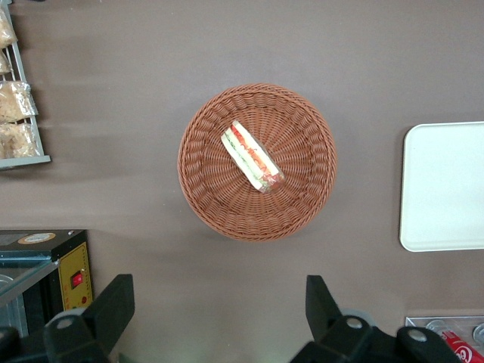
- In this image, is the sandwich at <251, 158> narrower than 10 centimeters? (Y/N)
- Y
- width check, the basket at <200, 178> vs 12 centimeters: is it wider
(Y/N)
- Y
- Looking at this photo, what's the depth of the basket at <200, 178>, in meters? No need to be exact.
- The depth is 0.58 meters.
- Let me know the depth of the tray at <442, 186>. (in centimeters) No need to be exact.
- Maybe 60 centimeters.
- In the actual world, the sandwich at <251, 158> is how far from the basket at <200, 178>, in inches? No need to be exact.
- ~5 inches
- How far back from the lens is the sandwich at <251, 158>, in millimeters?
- I'd say 495 millimeters.
